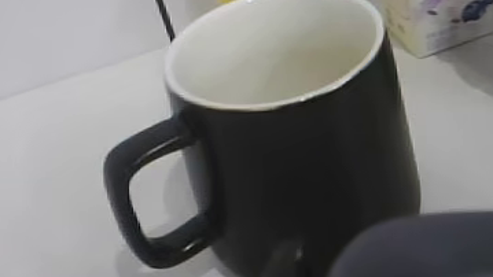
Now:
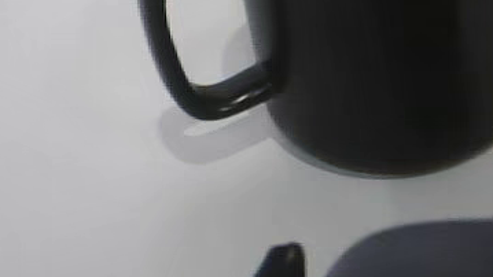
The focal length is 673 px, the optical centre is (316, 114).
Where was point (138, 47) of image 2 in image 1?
[85, 188]
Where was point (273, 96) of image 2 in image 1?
[215, 241]
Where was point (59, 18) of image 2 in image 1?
[7, 163]
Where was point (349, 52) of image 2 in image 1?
[274, 211]
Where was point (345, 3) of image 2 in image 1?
[269, 178]
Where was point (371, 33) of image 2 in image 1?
[290, 197]
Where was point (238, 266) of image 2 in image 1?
out of view
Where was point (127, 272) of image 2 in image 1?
out of view
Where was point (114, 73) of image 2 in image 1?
[67, 216]
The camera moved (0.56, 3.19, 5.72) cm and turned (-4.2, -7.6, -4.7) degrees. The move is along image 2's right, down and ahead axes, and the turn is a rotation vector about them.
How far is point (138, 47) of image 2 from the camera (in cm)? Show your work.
Same point in image 1: (85, 188)
Lens distortion: small
Corrected for the turn = (85, 188) rotated by (4.2, 7.6, 4.7) degrees = (179, 122)
Parallax in y = 122 - 47 = 75 px
Pixels from centre = 122 - 114 = 8 px
Depth = (focal length * move down - pixels from centre * move ahead) / parallax = (673 * 3.19 - 8 * 5.72) / 75 = (2146.87 - 45.76) / 75 = 2101.11 / 75 = 28.0 cm
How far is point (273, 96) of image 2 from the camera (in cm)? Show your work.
Same point in image 1: (215, 241)
Lens distortion: small
Corrected for the turn = (215, 241) rotated by (4.2, 7.6, 4.7) degrees = (298, 184)
Parallax in y = 184 - 96 = 88 px
Pixels from centre = 184 - 114 = 70 px
Depth = (focal length * move down - pixels from centre * move ahead) / parallax = (673 * 3.19 - 70 * 5.72) / 88 = (2146.87 - 400.4) / 88 = 1746.47 / 88 = 19.8 cm
